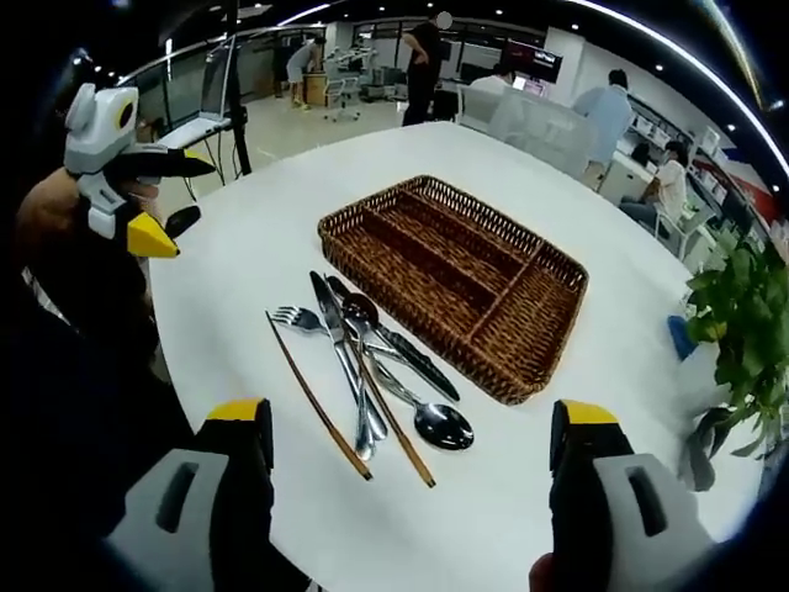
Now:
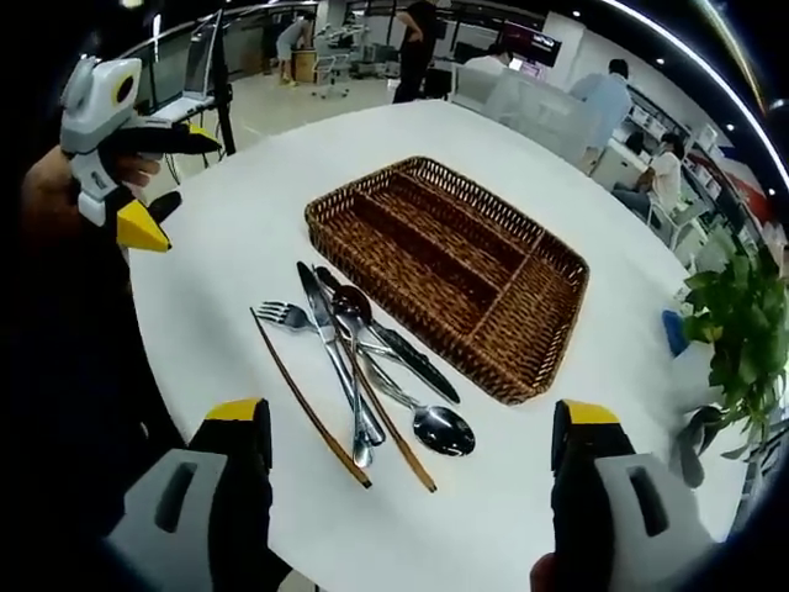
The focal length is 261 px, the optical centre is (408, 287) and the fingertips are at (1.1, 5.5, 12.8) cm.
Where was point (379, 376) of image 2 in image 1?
[384, 375]
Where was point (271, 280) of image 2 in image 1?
[285, 287]
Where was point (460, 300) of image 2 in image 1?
[462, 306]
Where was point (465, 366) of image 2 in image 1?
[465, 367]
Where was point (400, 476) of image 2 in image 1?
[400, 471]
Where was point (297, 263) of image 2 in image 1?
[310, 272]
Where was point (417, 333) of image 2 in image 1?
[420, 336]
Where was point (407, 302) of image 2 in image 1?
[410, 307]
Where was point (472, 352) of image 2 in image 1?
[470, 350]
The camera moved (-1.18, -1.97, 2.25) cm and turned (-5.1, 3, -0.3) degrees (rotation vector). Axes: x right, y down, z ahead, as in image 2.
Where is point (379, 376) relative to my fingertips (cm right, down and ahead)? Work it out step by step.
In image 1: (384, 375)
Lens distortion: small
Without the rotation = (384, 375) rotated by (5.1, -3, 0.3) degrees = (371, 350)
Shift in y = 350 - 376 = -26 px
Pixels from centre = 350 - 287 = 63 px
Depth = (focal length · move down - pixels from centre · move ahead) / shift = (261 · (-1.97) - 63 · 2.25) / (-26) = (-514.17 - 141.75) / (-26) = -655.92 / (-26) = 25.2 cm
Right of the camera ≈ -2.9 cm
Down from the camera ≈ 9.0 cm
From the fingertips = (right, down, depth) - fingertips = (-2.9, 9.0, 25.2) - (1.1, 5.5, 12.8) = (-4.0, 3.5, 12.4) cm
Would the fingertips close on that exact spot? no
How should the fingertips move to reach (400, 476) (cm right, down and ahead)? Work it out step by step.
In image 1: (400, 471)
Lens distortion: too large to triangulate
Depth ≈ 19.7 cm
Right of the camera ≈ -0.8 cm
Down from the camera ≈ 17.7 cm
From the fingertips = (right, down, depth) - fingertips = (-0.8, 17.7, 19.7) - (1.1, 5.5, 12.8) = (-1.9, 12.2, 6.9) cm
Would the fingertips close on that exact spot? no
